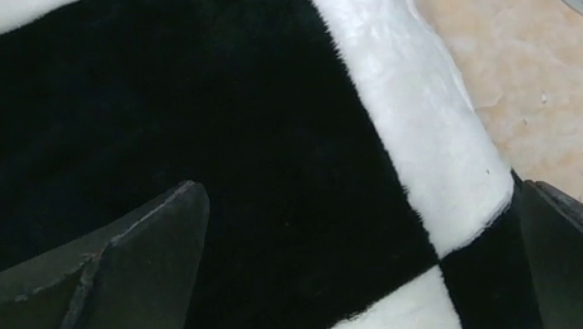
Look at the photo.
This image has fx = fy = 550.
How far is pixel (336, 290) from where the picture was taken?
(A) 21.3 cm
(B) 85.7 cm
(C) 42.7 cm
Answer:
A
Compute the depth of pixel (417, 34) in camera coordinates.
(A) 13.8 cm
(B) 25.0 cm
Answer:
B
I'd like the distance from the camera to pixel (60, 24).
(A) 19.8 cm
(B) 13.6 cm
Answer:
A
